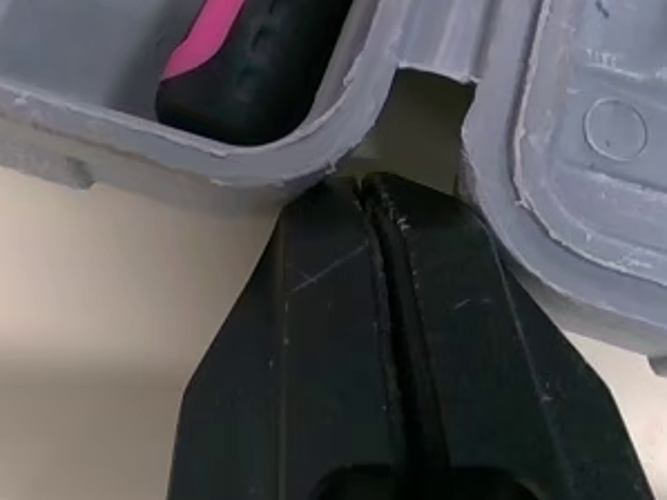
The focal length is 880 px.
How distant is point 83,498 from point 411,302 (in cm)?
4.7

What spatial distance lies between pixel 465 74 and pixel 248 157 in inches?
0.88

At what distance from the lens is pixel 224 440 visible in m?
0.06

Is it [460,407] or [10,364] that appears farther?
[10,364]

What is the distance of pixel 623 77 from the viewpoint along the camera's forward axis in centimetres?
10.6

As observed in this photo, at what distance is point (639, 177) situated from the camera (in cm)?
10.4

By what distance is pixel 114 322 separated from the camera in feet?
0.33

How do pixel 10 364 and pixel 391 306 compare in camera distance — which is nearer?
pixel 391 306

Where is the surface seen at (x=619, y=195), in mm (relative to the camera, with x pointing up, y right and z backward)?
(5, 28, -87)

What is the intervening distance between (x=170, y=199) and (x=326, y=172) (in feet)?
0.05

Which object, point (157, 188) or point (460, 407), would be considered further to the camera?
point (157, 188)

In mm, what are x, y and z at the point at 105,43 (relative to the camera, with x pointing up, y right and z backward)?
(25, -27, -101)

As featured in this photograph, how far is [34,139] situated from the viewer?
0.264 feet

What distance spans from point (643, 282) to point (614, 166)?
27mm

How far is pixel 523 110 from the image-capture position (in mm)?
83

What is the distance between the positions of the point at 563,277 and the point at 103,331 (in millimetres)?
51

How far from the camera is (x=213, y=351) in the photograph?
0.07 meters

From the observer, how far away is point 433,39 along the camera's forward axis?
8.4 centimetres

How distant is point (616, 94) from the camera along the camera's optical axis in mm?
105

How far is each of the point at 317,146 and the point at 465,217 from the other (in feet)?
0.05

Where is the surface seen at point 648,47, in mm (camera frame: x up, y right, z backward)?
(25, 39, -107)
